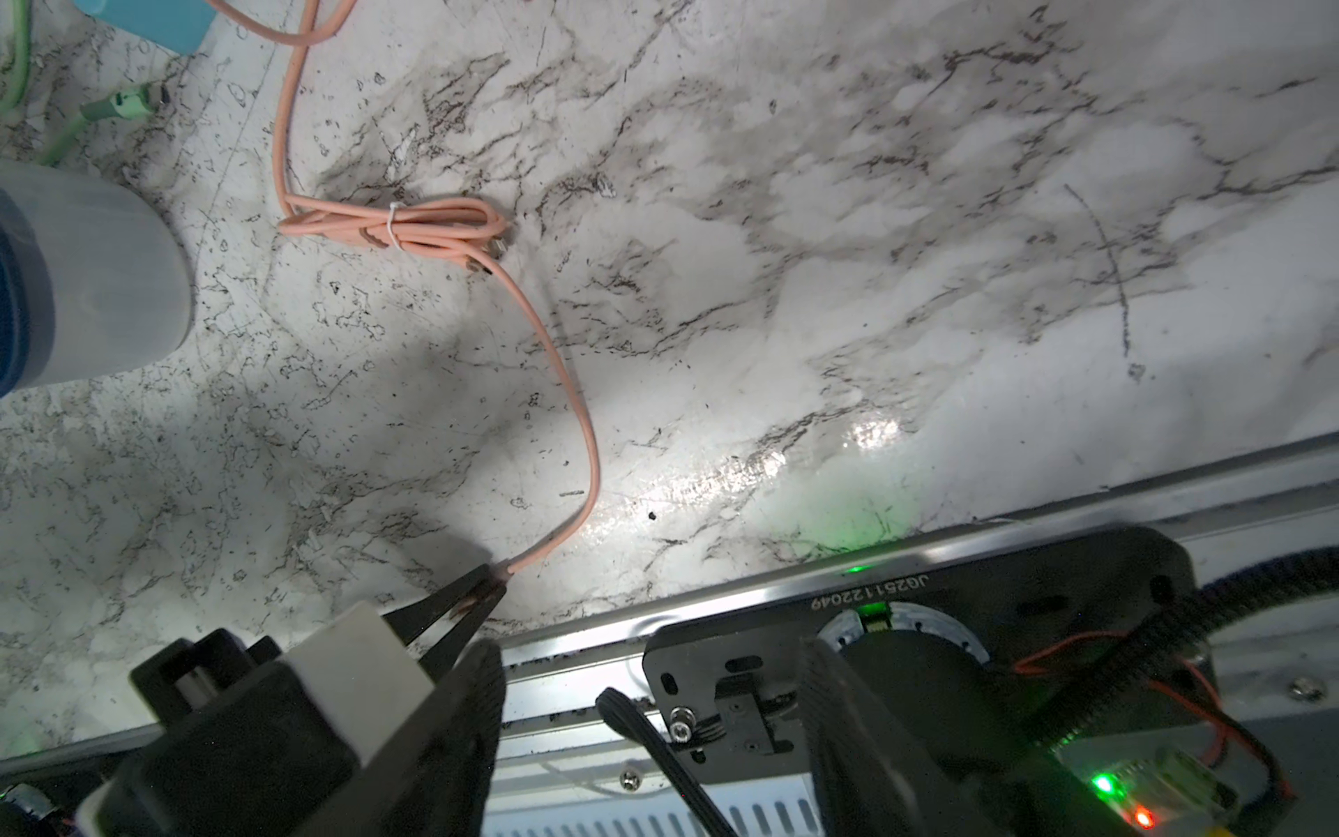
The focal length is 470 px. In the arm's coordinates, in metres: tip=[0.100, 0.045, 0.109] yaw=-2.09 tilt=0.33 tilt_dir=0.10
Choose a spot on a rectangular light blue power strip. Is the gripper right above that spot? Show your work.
Rectangular light blue power strip: pixel (178, 30)
Going straight down, the gripper lands at: (704, 485)
Gap right in the picture ≈ -0.216 m
Gap up in the picture ≈ 0.170 m
Picture right, in the arm's axes = (cos(yaw), sin(yaw)) = (cos(-2.09), sin(-2.09)) = (-0.496, -0.868)
Picture up, in the arm's axes = (-sin(yaw), cos(yaw)) = (0.868, -0.496)
Move = gap right × picture right + gap up × picture up = -0.216 × (-0.496, -0.868) + 0.170 × (0.868, -0.496) = (0.255, 0.103) m
Target = tip + move = (0.100, 0.045) + (0.255, 0.103) = (0.355, 0.148) m
Distance to move = √(0.255² + 0.103²) = 0.275 m
Lined up (within 0.02 m)? 0.275 ≥ 0.02, so no
